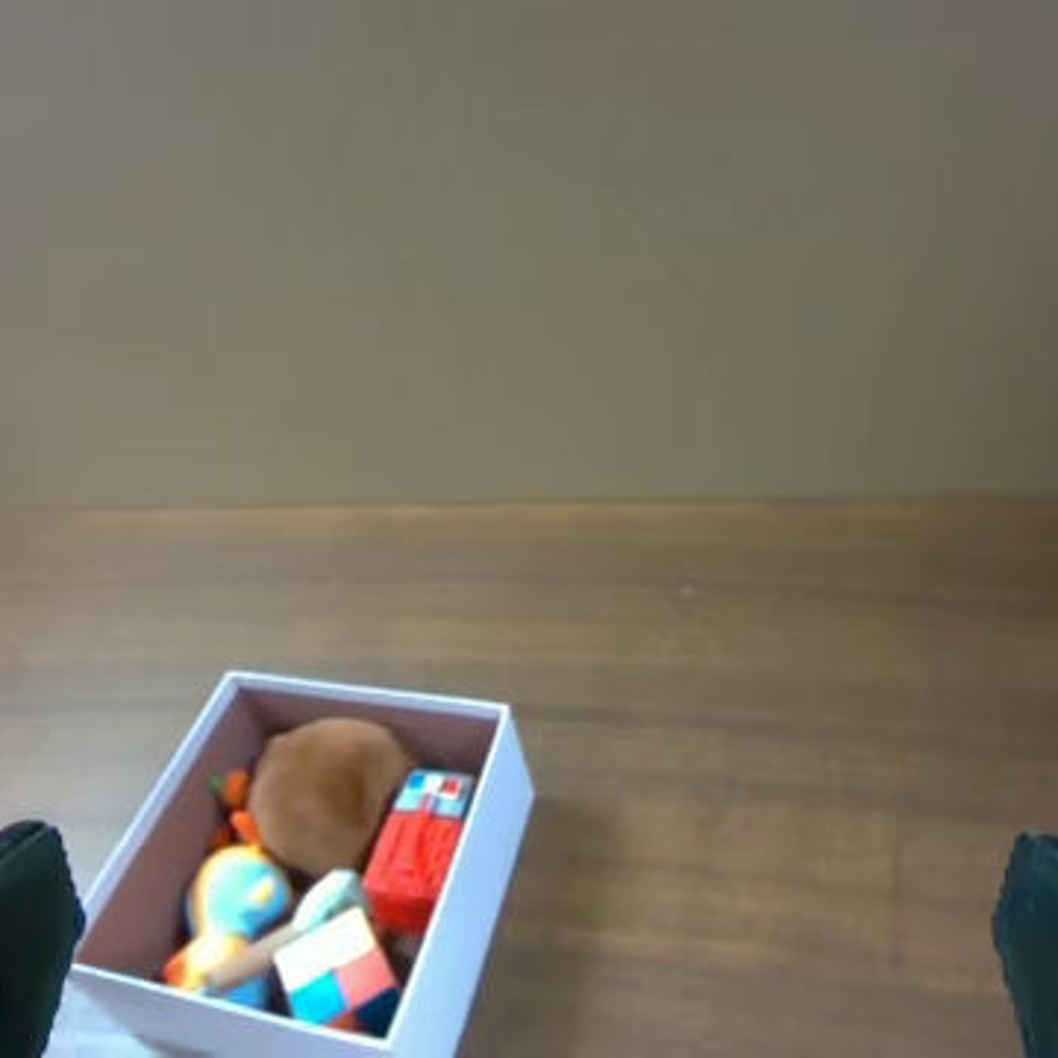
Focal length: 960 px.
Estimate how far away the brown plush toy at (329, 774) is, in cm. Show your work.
Actual size ≈ 8.7 cm
Edges: (283, 862), (357, 722)
Size in pixels = √((357 − 283)² + (862 − 722)²) = 158 px
Depth = focal length × actual size / size in pixels = 960 × 8.7 / 158 = 52.9 cm
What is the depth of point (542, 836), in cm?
57.8
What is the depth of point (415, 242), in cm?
68.0
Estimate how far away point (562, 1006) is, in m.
0.501
